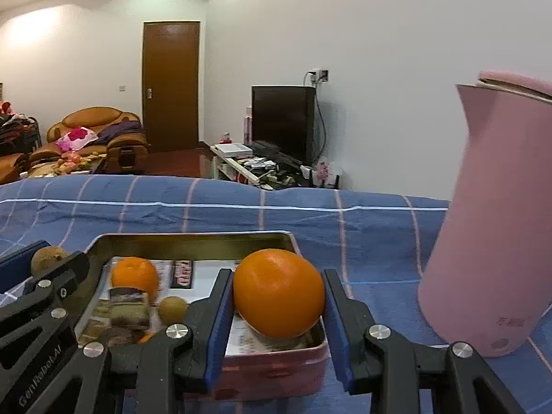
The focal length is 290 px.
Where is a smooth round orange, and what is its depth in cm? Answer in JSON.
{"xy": [278, 289], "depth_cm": 10.0}
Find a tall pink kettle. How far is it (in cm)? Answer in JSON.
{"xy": [517, 197], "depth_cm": 13.6}
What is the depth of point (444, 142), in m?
0.942
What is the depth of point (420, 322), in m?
0.215
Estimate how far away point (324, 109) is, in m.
1.600
